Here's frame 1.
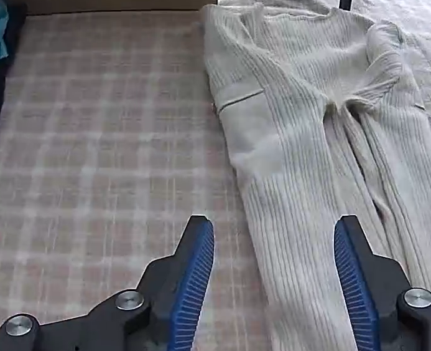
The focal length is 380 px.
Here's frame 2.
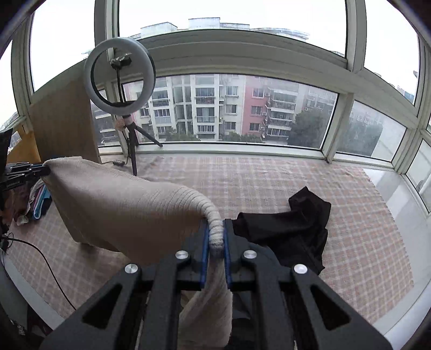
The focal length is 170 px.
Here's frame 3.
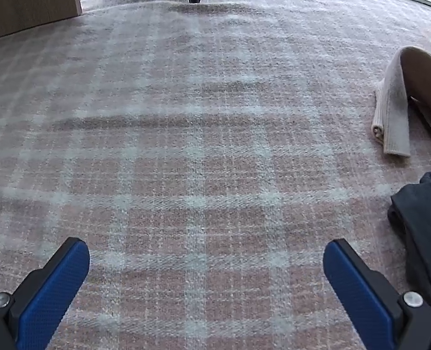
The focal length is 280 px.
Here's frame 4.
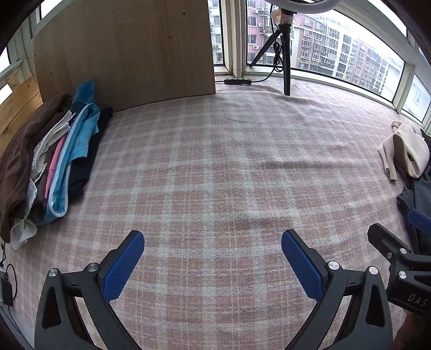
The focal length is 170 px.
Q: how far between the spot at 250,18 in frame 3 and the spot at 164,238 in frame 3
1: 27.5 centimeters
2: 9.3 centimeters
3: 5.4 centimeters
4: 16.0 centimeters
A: 1
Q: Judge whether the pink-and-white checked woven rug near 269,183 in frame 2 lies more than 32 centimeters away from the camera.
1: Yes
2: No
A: 1
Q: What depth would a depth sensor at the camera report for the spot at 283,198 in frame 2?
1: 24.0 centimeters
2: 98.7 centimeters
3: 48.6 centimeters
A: 3
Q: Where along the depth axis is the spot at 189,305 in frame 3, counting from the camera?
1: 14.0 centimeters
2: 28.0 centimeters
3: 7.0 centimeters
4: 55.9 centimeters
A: 1
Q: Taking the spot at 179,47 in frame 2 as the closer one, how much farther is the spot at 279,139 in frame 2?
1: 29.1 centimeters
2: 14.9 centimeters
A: 1
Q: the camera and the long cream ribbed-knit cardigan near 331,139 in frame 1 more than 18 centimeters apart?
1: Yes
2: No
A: 1
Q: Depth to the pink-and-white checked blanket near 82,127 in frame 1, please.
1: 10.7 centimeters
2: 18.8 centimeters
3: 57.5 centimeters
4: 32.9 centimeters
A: 4
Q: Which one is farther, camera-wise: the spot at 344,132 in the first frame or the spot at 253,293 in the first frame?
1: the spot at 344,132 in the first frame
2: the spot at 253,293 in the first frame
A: 1
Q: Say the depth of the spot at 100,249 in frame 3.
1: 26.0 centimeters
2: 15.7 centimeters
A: 2
